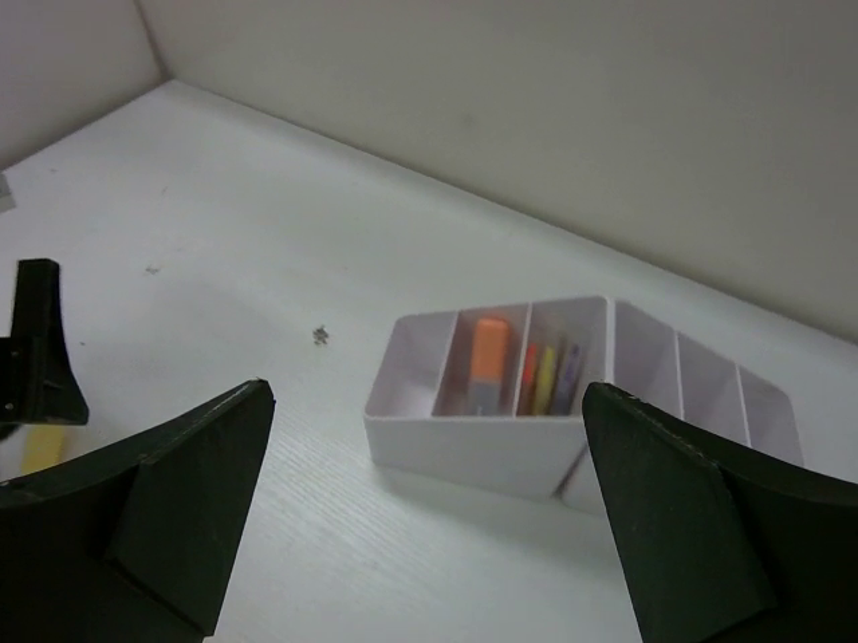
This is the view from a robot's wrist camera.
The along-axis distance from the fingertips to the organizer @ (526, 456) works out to 73 mm.
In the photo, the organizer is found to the right of the gripper.
